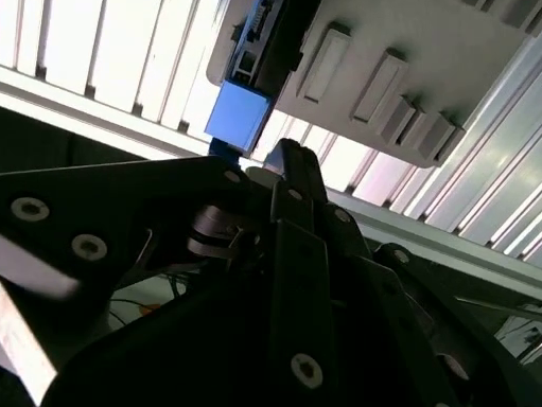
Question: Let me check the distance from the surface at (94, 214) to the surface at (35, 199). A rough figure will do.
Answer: 1 cm

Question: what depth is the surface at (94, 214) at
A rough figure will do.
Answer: 8 cm or so.

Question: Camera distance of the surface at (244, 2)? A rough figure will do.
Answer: It's 29 cm away.

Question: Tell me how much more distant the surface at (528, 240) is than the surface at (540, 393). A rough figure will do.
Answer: Depth difference is 33 cm.

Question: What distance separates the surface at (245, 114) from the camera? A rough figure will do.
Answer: The surface at (245, 114) sits about 18 cm away.

